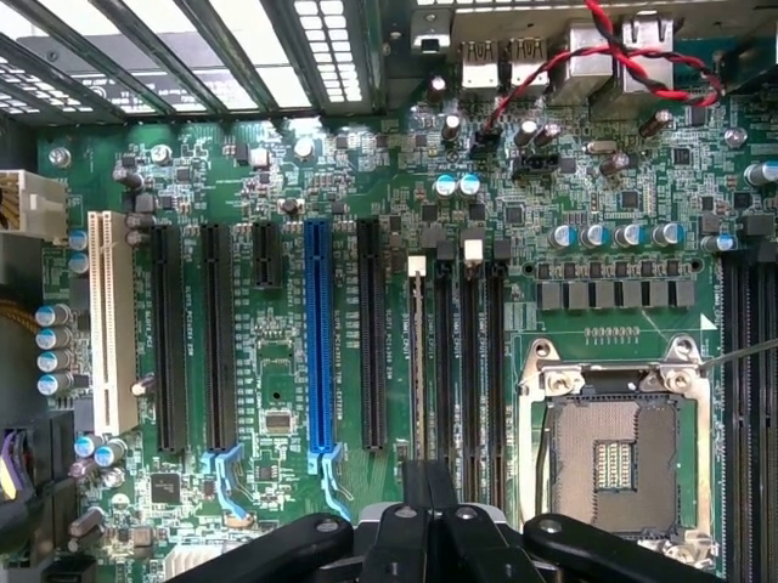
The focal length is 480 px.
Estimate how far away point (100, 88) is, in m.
0.17
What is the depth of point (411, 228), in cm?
19.2
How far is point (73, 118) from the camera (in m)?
0.19
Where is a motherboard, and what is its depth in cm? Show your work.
Location: (300, 306)
Edge pixels: (42, 340), (748, 329)
Size in pixels = sqrt((748 - 42)**2 + (340 - 329)**2) = 706 px
True size ~ 27.7 cm
Distance = focal length * true size / size in pixels = 480 * 27.7 / 706 = 18.8 cm
